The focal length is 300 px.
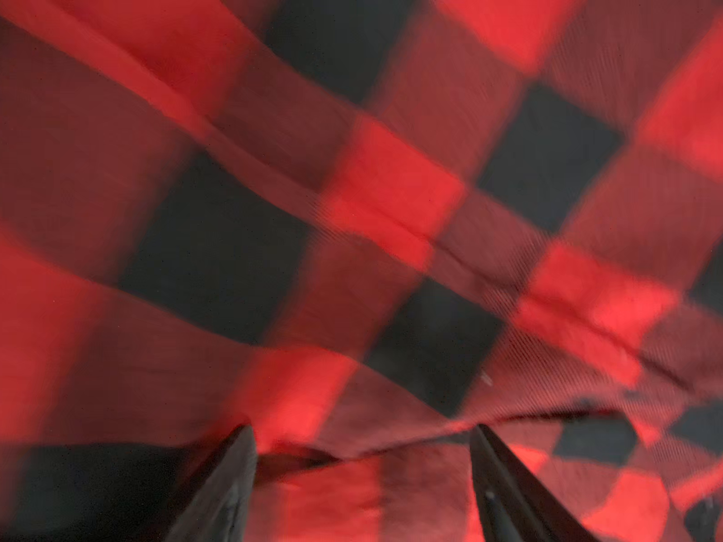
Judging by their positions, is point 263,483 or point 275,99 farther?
point 263,483

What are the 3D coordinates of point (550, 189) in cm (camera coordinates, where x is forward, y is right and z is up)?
(10.1, 6.3, 2.5)

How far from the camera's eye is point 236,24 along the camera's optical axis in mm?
83

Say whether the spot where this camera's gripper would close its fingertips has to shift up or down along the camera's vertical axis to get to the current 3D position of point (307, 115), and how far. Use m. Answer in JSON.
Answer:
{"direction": "up", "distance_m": 0.093}

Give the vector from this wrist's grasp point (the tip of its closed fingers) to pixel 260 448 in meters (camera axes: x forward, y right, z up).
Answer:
(0.011, -0.034, -0.007)

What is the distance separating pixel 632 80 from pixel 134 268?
157 mm

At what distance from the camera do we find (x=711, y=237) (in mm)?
102

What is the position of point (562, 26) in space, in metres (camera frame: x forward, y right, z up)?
(0.088, 0.059, 0.066)

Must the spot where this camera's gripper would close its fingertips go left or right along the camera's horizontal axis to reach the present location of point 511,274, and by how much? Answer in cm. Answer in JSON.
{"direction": "right", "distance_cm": 5.4}

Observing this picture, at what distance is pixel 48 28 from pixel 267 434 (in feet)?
0.392

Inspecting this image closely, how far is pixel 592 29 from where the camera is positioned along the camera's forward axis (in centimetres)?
8.8

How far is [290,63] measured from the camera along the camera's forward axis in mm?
86

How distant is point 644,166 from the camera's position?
9.8 centimetres

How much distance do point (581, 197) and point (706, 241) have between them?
4.5cm

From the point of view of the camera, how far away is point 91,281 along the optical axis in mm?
86

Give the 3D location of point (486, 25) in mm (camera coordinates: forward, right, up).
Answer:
(88, 36, 66)

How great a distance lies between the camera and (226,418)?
0.101 metres

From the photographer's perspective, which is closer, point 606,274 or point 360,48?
point 360,48

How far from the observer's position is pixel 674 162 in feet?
0.318

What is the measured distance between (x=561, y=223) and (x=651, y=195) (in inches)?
1.15

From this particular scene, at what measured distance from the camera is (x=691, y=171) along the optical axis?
0.097 m

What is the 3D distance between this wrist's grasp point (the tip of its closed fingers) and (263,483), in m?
0.043

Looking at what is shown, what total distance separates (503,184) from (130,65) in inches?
4.42

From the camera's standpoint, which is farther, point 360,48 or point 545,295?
point 545,295
